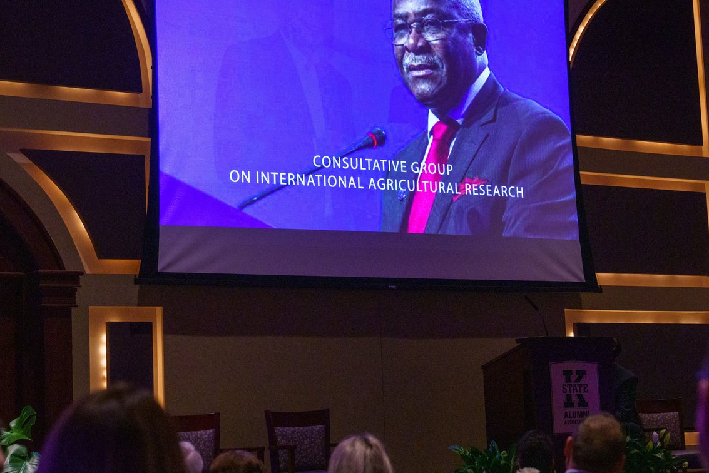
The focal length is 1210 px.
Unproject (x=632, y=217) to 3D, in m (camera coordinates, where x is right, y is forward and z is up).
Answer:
(2.03, 8.74, 0.14)

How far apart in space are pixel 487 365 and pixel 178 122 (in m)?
2.43

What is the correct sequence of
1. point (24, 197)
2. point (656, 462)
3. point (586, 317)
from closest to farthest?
point (656, 462) → point (24, 197) → point (586, 317)

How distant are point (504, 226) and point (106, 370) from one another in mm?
2697

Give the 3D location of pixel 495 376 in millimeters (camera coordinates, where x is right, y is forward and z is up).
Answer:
(884, 7598, -882)

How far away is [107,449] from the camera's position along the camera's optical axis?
151 cm

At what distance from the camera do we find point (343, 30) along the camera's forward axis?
7675mm

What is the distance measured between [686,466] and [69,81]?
4.07 metres

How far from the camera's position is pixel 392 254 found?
25.0 feet

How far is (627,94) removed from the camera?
29.0 feet

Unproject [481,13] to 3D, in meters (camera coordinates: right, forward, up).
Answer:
(0.85, 8.09, 1.50)

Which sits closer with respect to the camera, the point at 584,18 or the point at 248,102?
the point at 248,102

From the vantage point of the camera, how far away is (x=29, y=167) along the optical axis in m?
6.93

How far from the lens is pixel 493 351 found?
8160mm

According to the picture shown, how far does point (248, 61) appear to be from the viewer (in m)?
7.36

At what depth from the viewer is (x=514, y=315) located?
827 cm

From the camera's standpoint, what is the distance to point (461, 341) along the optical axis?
805cm

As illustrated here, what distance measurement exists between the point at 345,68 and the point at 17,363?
2613 mm

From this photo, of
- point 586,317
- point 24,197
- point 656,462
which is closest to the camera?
point 656,462

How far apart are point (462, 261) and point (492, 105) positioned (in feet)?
3.49

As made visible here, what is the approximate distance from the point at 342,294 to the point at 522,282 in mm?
1225

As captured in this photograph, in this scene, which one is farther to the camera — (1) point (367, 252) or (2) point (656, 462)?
(1) point (367, 252)
